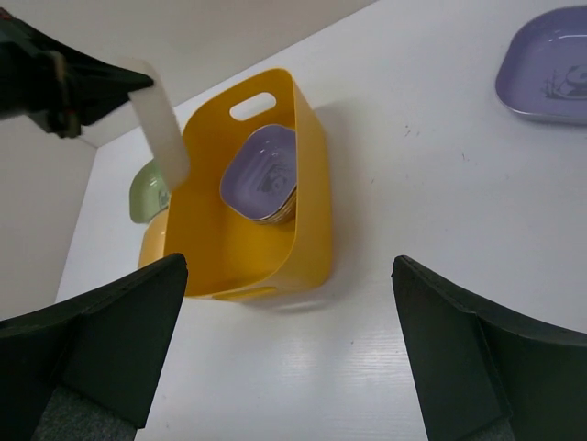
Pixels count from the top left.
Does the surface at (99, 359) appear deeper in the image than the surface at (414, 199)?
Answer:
No
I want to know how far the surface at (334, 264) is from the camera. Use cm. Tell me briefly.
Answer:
Roughly 46.9 centimeters.
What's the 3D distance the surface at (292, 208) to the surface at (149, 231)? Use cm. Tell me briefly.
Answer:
About 30.5 centimeters apart.
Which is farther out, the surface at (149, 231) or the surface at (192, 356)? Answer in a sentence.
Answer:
The surface at (149, 231) is further.
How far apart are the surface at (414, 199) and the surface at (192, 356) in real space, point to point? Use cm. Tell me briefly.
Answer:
Approximately 38.8 centimeters.
